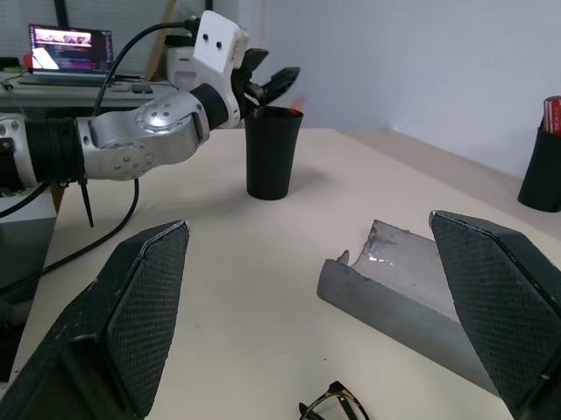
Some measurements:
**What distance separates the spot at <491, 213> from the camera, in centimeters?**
Around 51.6 cm

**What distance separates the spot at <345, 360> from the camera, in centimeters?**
Around 25.3 cm

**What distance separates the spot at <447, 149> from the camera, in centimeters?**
Around 79.0 cm

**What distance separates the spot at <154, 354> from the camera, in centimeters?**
Around 7.3 cm

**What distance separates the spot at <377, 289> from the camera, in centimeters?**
Around 27.3 cm

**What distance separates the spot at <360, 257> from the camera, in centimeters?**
Around 36.9 cm

